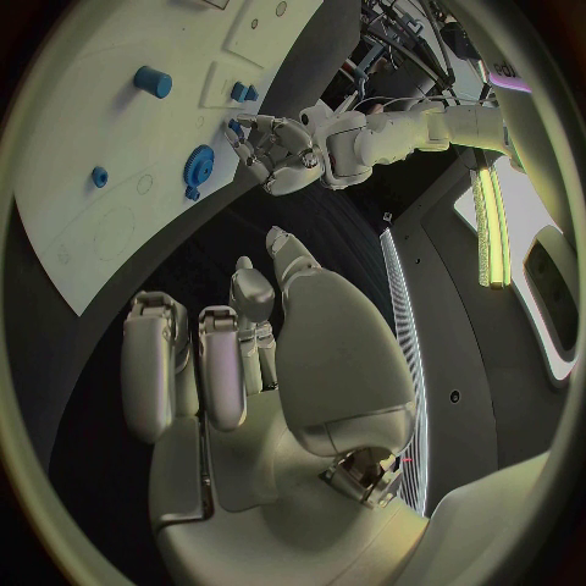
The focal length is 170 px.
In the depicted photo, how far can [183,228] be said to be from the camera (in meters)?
0.314

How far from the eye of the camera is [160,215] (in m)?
0.206

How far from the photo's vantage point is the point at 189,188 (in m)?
0.232

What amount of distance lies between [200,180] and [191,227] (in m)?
0.148

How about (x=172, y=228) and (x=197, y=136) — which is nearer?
(x=197, y=136)

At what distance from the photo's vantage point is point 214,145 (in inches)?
8.91

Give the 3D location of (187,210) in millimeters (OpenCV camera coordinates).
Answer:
(-211, -136, 290)

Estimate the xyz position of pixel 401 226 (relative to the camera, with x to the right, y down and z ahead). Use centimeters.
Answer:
(211.1, -98.4, 255.6)

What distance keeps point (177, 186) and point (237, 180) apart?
10.27 inches

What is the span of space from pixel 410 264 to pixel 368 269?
898mm

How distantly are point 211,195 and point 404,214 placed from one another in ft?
11.362

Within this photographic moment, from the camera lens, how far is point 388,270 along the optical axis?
8.031ft

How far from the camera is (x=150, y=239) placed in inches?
8.77

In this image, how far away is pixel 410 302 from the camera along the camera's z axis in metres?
1.841

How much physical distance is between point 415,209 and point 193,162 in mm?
3483

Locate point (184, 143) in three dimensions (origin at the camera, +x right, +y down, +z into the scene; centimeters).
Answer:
(-14.3, -16.5, 16.5)

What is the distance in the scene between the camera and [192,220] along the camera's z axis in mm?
330

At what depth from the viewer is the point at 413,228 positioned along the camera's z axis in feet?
7.382

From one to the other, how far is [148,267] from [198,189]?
157 millimetres
